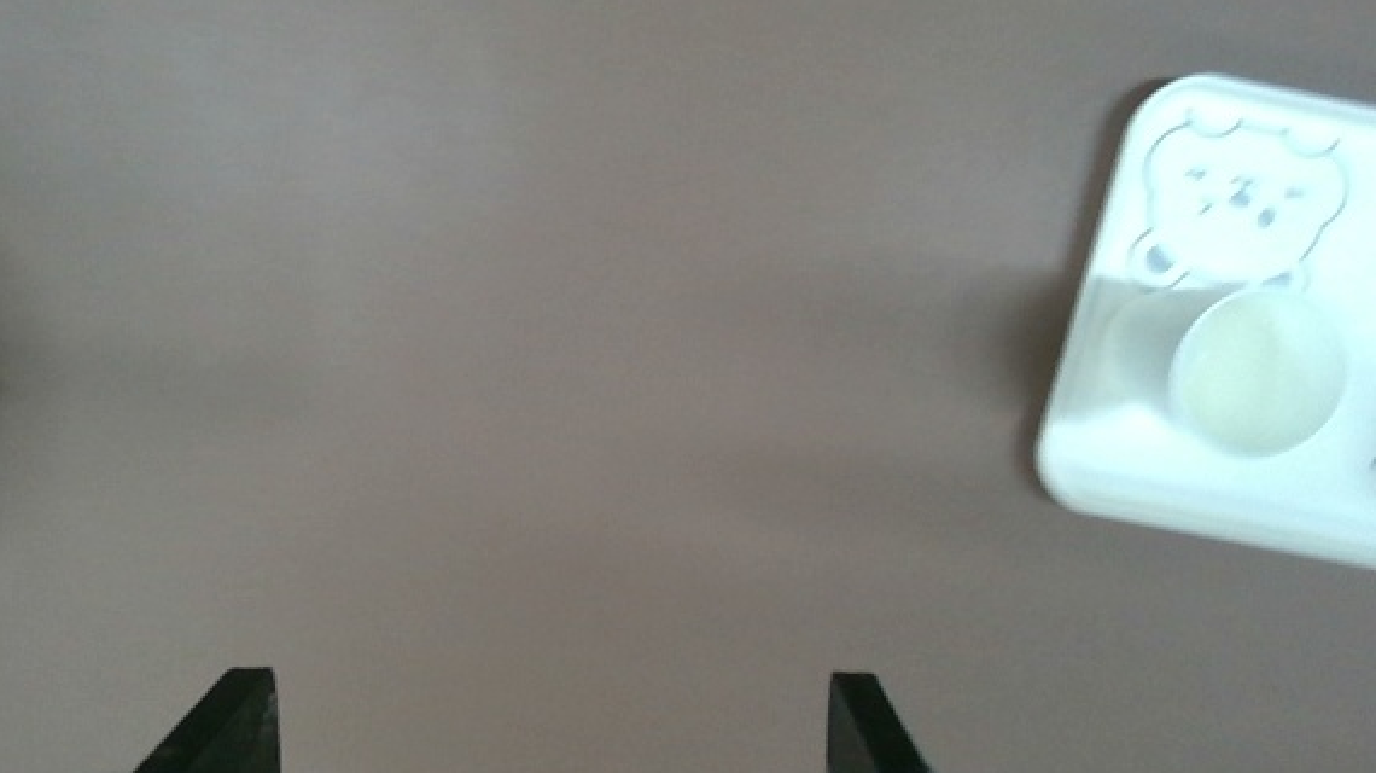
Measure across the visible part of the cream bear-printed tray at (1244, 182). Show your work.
Actual size ≈ 22.3 cm
Edge pixels: (1201, 532), (1285, 91)
Apparent size = √((1285 - 1201)² + (532 - 91)²) = 449 px
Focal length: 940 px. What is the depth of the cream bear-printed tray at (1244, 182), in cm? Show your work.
Distance from the camera = focal length · actual size / apparent size = 940 · 22.3 / 449 = 46.7 cm
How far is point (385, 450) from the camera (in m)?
0.493
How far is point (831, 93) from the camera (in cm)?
45.9
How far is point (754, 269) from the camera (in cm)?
47.4
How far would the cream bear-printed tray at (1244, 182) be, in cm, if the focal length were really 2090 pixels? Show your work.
Distance from the camera = focal length · actual size / apparent size = 2090 · 22.3 / 449 = 103.8 cm
